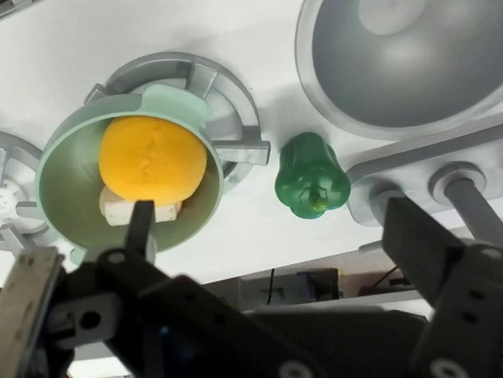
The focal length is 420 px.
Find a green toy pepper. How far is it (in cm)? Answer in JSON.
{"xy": [312, 182], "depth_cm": 27.8}
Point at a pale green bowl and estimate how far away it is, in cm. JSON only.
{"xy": [69, 184], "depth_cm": 28.1}
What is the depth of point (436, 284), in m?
0.129
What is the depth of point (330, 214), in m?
0.359
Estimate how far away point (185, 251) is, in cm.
39.6
